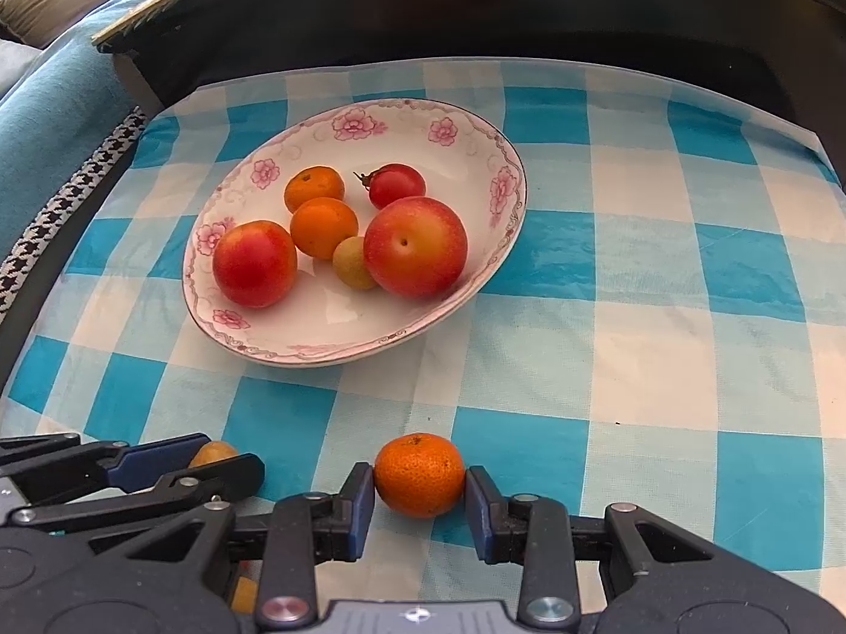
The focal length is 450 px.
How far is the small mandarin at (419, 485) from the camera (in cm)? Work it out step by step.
Real span ≈ 2.8 cm
Opposite edges: (419, 433), (419, 518)
Span in pixels = 518 − 433 = 85 px
Distance = focal length × real span ÷ span in pixels = 450 × 2.8 ÷ 85 = 14.8 cm
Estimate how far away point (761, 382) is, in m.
0.156
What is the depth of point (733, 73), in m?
0.200
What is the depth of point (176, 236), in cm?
28.3
